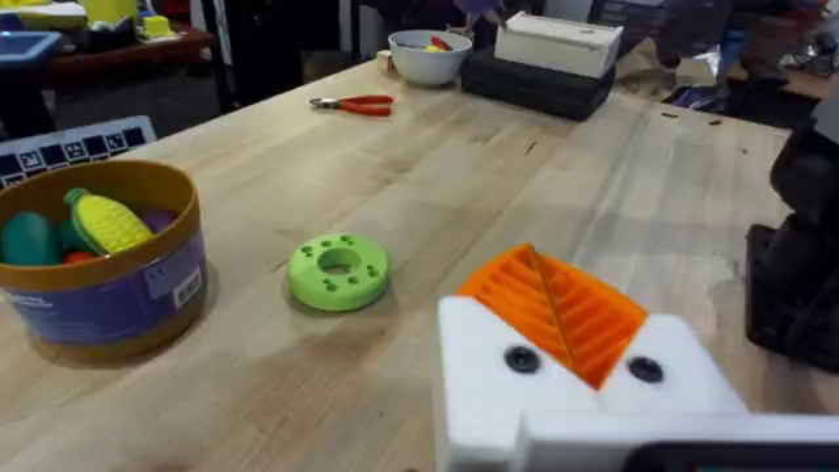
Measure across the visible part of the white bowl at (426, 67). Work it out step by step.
Actual size ~ 12.8 cm
Edges: (392, 57), (466, 57)
Size in the image = 466 - 392 = 74 px
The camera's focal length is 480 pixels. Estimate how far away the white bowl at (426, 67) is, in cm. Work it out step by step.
Distance from the camera = focal length * actual size / size in the image = 480 * 12.8 / 74 = 83.0 cm
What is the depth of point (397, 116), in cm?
75.3
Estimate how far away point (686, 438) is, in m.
0.09
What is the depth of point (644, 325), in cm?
12.9
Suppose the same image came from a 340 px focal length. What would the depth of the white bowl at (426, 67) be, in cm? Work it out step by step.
Distance from the camera = focal length * actual size / size in the image = 340 * 12.8 / 74 = 58.8 cm
